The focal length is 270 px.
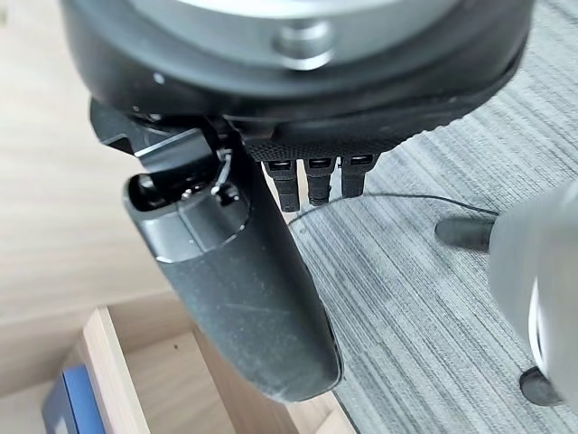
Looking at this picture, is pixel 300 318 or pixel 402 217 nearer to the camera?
pixel 300 318

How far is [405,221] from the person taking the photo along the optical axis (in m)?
0.62

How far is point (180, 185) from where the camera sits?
0.207 ft

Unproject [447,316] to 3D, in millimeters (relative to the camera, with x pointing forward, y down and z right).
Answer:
(578, 188, 338)

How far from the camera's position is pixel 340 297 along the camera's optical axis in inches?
27.91

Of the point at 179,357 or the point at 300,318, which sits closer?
the point at 300,318

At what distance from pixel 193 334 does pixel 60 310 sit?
466 mm

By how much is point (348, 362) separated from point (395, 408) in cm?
13.5

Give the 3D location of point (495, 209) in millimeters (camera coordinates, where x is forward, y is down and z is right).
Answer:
(530, -33, 402)

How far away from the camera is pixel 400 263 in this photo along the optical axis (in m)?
0.63

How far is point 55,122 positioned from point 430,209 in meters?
0.63

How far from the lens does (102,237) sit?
38.8cm

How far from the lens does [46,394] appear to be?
0.58m

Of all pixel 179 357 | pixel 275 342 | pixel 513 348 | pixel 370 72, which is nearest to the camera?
pixel 370 72

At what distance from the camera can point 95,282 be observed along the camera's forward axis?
1.428ft

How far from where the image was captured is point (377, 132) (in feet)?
0.20

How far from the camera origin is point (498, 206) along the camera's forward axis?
0.53 meters

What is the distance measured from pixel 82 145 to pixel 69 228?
4.67 inches

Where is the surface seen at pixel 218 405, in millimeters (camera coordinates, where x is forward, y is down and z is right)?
(765, 495, -189)

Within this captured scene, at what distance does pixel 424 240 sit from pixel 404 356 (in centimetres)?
26.5

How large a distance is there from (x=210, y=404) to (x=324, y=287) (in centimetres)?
44.6

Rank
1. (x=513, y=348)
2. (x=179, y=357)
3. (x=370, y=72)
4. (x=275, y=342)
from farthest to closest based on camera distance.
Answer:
(x=179, y=357), (x=513, y=348), (x=275, y=342), (x=370, y=72)

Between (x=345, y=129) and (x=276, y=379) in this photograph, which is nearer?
(x=345, y=129)
